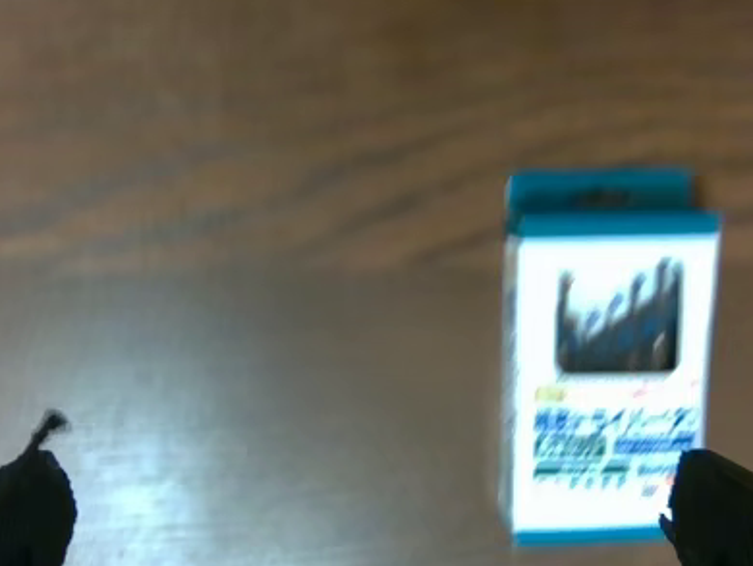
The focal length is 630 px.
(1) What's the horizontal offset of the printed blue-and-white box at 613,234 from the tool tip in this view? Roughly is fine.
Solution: Right 9 centimetres.
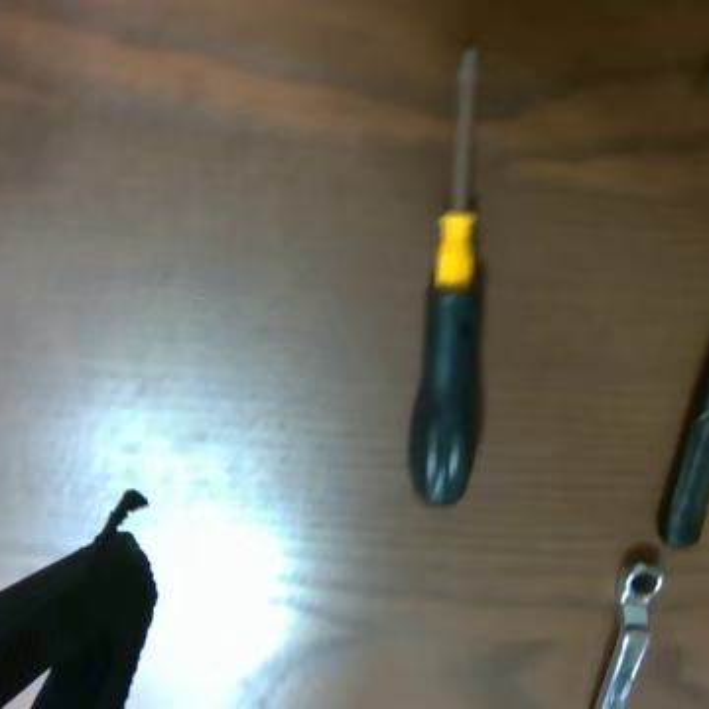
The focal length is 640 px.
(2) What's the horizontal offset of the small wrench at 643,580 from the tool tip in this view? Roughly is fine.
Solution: Right 8 centimetres.
